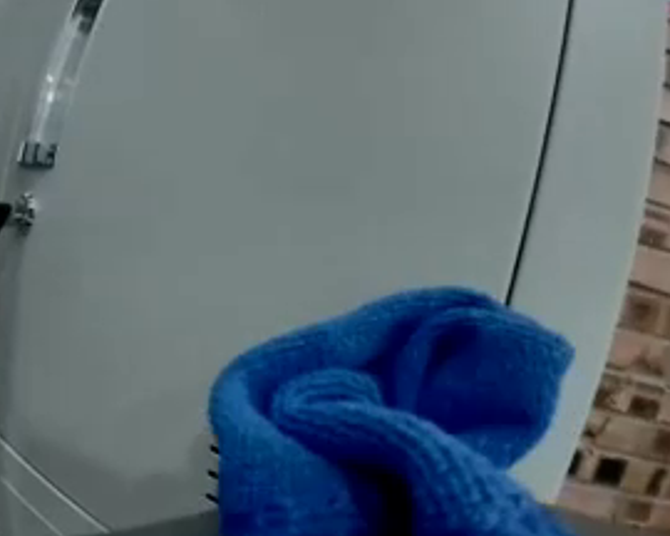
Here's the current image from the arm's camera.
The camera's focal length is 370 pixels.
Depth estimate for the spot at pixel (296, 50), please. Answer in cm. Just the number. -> 11.4
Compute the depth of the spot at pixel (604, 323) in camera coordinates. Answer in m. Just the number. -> 0.078
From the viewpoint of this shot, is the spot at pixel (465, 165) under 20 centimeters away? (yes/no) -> Yes.
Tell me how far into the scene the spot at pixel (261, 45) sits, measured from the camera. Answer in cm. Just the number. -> 11.9
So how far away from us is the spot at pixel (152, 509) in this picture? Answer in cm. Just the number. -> 13.5
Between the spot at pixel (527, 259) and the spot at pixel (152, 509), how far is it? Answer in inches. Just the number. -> 6.7
